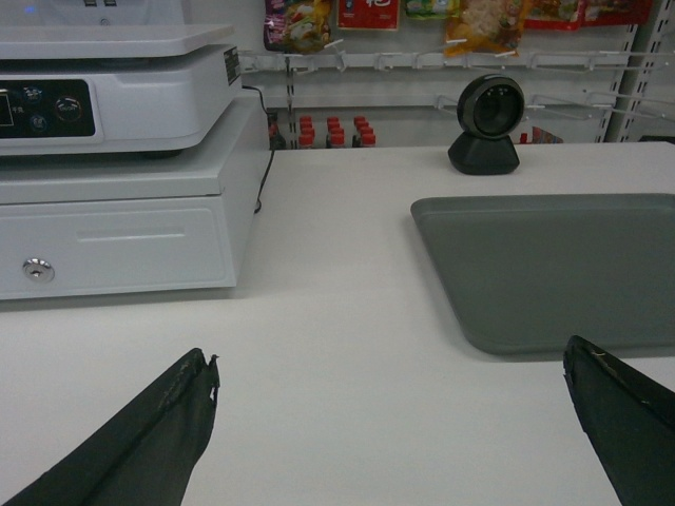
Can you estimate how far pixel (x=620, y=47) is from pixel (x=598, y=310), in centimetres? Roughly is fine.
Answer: 111 centimetres
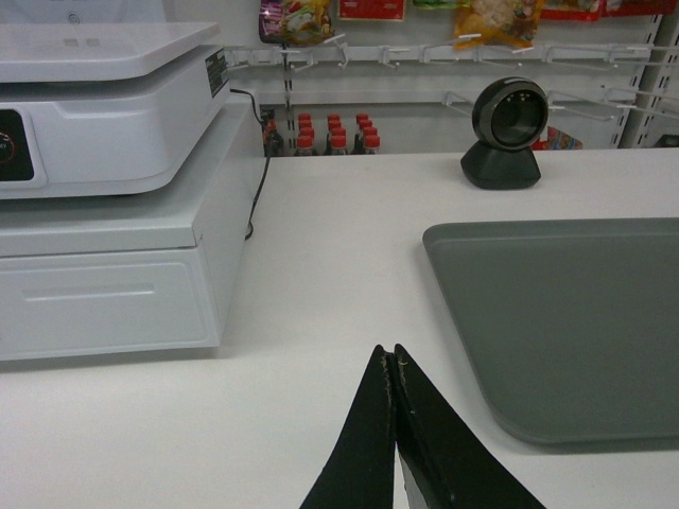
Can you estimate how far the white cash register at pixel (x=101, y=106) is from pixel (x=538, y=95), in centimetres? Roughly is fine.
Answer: 49 centimetres
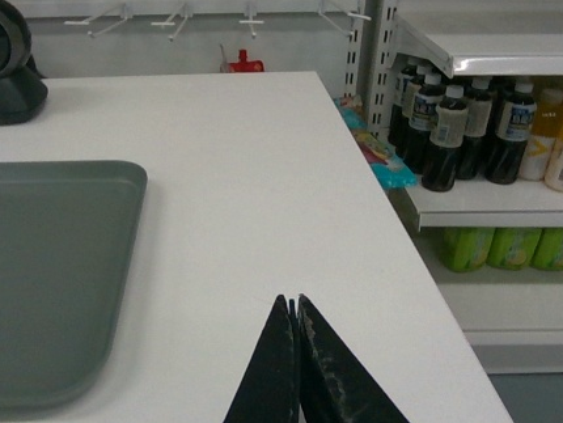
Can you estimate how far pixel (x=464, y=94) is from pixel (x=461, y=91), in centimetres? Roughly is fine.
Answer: 4 centimetres
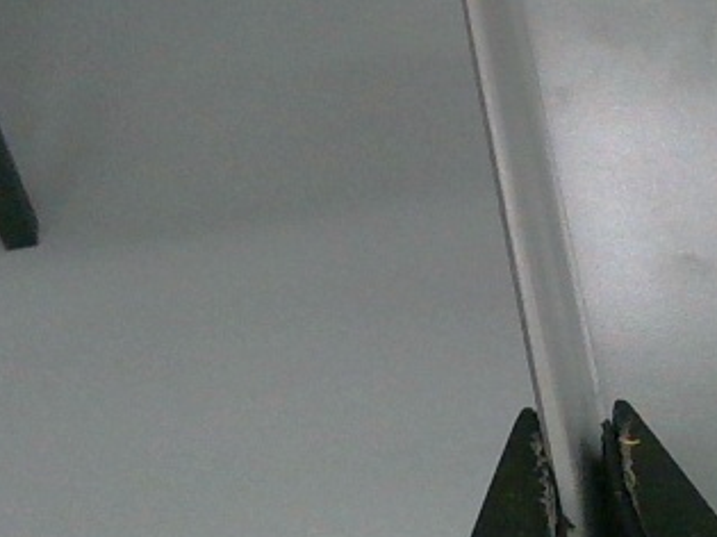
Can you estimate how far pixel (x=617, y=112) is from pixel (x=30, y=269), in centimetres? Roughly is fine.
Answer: 105 centimetres
